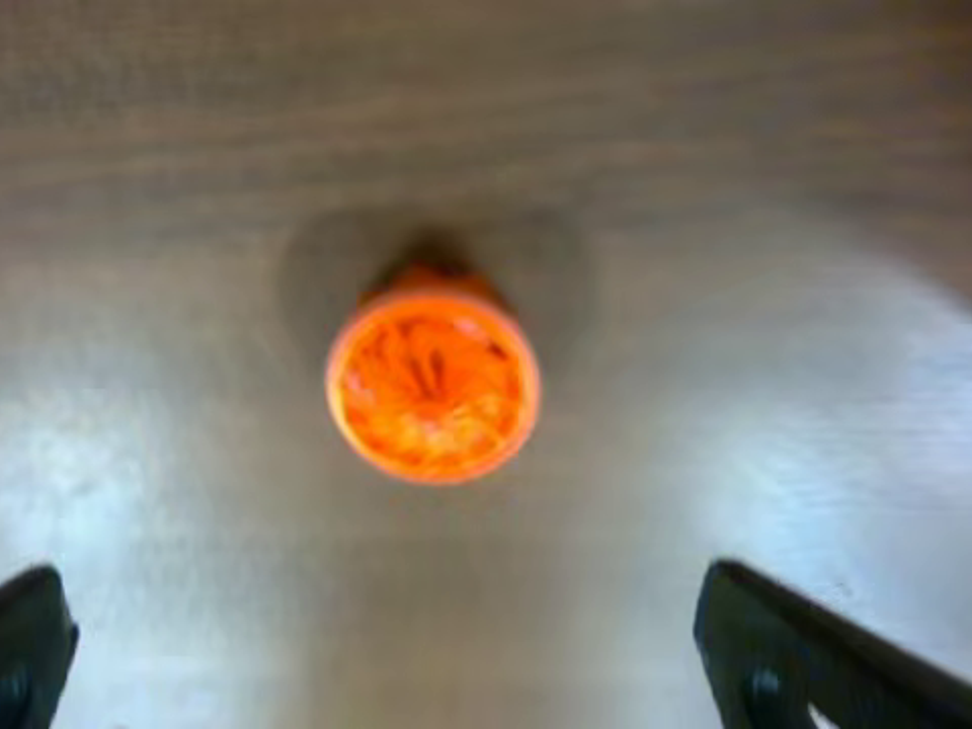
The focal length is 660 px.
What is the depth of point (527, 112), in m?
0.153
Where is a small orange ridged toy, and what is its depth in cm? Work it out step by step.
Location: (432, 365)
Endpoints: (368, 297), (497, 469)
Apparent span = sqrt((497 - 368)**2 + (469 - 297)**2) = 215 px
Physical span ~ 5.6 cm
Depth = focal length * physical span / apparent span = 660 * 5.6 / 215 = 17.2 cm
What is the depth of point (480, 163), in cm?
15.9
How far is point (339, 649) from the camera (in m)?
0.242
